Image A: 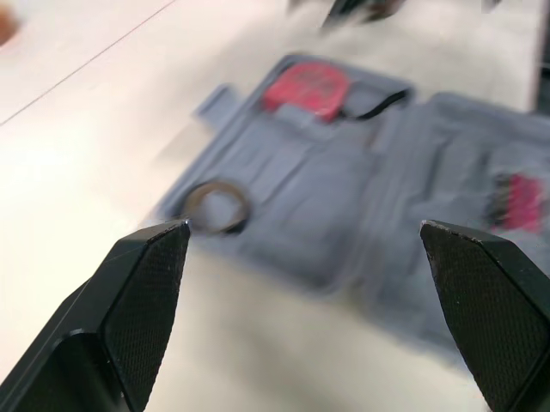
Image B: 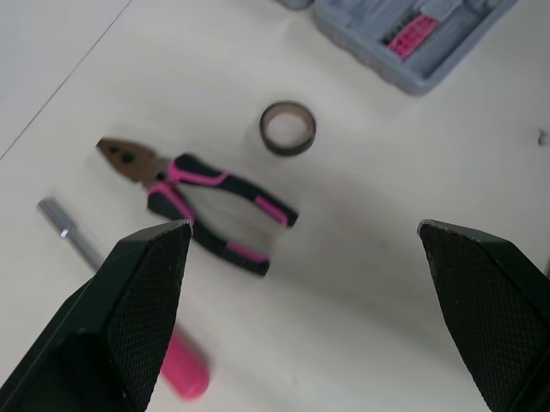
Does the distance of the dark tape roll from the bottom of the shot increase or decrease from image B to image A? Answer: decrease
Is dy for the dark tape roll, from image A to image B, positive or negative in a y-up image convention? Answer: positive
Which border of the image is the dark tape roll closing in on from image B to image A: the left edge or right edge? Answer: left edge
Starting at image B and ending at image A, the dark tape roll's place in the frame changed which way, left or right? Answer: left
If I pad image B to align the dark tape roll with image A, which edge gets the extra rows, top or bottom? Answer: top
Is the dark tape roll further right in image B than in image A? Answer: yes
